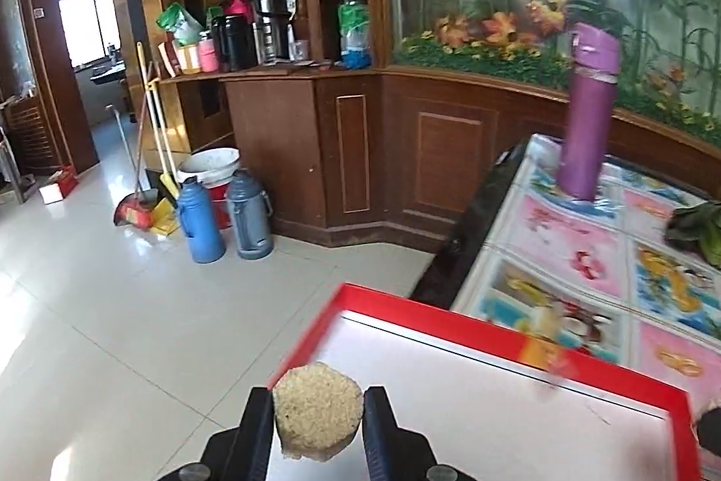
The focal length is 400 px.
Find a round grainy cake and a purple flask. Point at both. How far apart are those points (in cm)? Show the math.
Round grainy cake: at (317, 400), depth ≈ 11.4 cm
Purple flask: at (595, 51), depth ≈ 30.1 cm
Gap across the image ≈ 44.2 cm
Depth gap = 30.1 − 11.4 = 18.7 cm
Straight-line distance = √(gap across the image² + depth gap²) = √(44.2² + 18.7²) = 48.0 cm
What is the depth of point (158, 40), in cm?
144.2
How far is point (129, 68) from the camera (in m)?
1.631
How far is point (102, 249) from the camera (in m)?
1.882
